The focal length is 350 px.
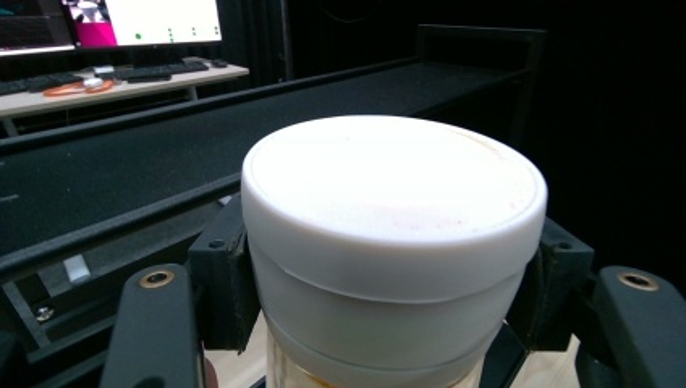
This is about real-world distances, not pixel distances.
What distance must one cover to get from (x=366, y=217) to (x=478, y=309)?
2.7 cm

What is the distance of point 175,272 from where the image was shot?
0.227 feet

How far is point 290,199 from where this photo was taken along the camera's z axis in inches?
2.44

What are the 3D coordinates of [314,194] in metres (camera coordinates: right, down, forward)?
(-0.005, 0.000, 0.063)

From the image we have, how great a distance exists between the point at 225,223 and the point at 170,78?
1391 mm

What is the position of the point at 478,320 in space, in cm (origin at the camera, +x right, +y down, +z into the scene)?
(2.5, 2.3, 6.5)

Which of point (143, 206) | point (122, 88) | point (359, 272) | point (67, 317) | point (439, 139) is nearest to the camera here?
point (359, 272)

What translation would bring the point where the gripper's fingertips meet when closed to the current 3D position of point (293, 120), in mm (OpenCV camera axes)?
(-38, -50, 90)

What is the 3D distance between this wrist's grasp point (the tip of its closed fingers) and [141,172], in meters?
0.098

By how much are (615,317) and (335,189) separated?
52 mm

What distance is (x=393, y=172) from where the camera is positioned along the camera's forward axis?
72 millimetres

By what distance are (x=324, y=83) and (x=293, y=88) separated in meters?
0.031

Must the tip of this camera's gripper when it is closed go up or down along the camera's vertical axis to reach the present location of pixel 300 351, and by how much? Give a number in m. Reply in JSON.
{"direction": "down", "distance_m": 0.025}

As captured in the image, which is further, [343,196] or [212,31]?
[212,31]

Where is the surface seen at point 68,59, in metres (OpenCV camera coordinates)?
(-1.050, -0.520, 1.333)

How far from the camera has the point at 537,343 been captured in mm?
77

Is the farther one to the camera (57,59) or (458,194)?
(57,59)

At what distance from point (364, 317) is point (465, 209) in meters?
0.026

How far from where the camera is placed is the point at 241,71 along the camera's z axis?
1380mm

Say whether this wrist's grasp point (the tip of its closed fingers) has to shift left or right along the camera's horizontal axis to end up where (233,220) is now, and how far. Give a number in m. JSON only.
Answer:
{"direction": "left", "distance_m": 0.035}

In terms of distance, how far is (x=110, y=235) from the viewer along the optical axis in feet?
0.327

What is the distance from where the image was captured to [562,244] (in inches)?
2.91

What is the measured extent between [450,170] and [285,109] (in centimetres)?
16.8

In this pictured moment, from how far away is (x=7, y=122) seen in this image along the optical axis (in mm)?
1214

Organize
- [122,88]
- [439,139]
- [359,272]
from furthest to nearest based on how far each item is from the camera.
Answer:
[122,88] > [439,139] > [359,272]

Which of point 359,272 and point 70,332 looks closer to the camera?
point 359,272

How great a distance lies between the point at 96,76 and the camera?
1252 mm
